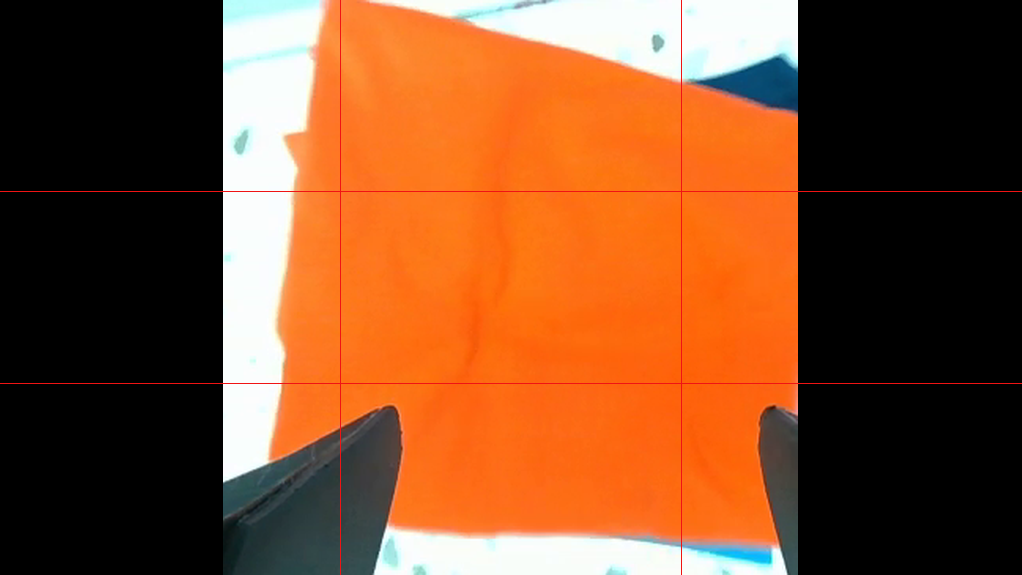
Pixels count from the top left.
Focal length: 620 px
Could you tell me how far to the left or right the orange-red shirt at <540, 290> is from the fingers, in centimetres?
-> 1.7 centimeters to the left.
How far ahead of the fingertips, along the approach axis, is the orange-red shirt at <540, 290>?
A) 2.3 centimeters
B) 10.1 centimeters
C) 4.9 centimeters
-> B)
